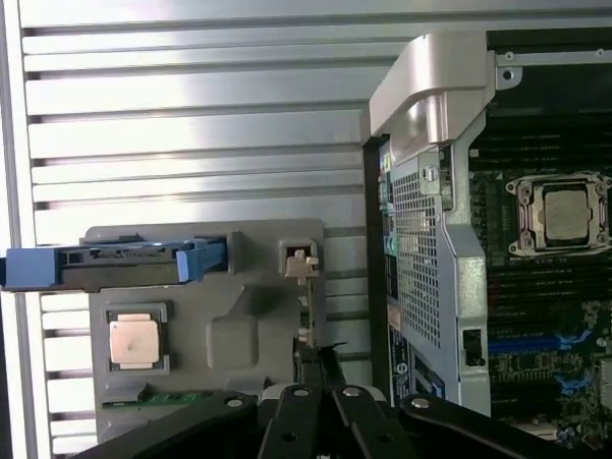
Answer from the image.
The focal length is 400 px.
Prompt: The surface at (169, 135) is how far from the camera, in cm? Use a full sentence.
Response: In this image, the depth of the surface at (169, 135) is roughly 37.2 cm.

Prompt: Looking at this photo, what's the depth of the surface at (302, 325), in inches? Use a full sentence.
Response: In camera coordinates, the surface at (302, 325) has a depth of 12.1 in.

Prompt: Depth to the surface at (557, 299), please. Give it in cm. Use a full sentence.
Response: The estimated depth of the surface at (557, 299) from the camera is 36.9 cm.

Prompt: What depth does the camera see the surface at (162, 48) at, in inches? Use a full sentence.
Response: Looking through the camera, the surface at (162, 48) is about 14.6 in away.

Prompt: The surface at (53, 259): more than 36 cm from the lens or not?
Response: No

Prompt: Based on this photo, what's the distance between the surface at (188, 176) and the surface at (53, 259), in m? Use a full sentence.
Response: Measured point to point, the surface at (188, 176) and the surface at (53, 259) are 0.176 m apart.

